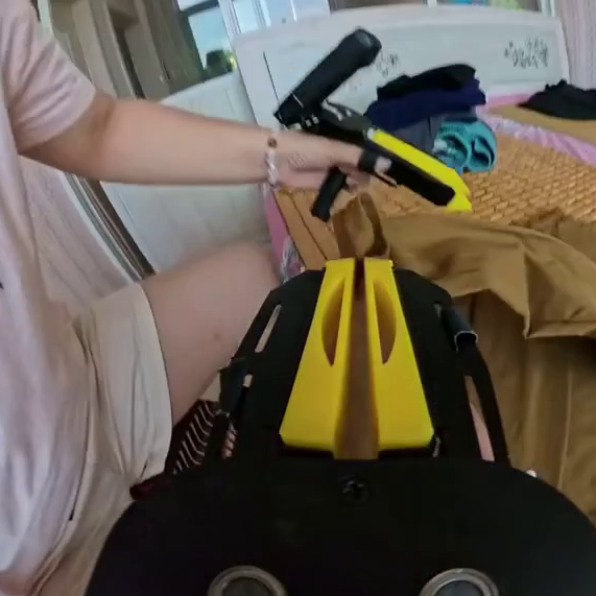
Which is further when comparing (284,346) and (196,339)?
(196,339)

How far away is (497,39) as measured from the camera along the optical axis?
798 mm

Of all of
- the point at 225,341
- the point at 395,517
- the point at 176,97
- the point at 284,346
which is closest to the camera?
the point at 395,517

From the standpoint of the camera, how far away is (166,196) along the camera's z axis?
116.2cm

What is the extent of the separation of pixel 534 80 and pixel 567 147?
85.9 centimetres

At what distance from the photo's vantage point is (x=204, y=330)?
16.38 inches

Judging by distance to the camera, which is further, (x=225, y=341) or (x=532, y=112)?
(x=532, y=112)

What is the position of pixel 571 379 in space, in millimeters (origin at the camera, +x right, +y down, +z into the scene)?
(285, 101, 220)

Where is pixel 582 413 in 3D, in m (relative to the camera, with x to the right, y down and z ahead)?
(0.276, 0.132, 0.193)

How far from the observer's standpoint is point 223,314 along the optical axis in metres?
0.436

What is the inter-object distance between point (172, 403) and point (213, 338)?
10.9 centimetres

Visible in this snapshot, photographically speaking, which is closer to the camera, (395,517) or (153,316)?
(395,517)

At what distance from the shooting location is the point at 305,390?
7.2 centimetres

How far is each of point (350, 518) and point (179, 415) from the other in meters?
0.412

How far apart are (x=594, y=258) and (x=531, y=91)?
1385 millimetres

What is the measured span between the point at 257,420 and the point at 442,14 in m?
1.525

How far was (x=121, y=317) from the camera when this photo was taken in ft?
1.169

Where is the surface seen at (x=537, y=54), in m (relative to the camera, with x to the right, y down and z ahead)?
(1.188, -1.236, 0.812)

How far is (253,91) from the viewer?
0.917 m

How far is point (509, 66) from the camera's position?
86.9 centimetres

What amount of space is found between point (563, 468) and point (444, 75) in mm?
766

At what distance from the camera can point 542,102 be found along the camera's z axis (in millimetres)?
797

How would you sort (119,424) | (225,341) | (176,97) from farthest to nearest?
1. (176,97)
2. (225,341)
3. (119,424)
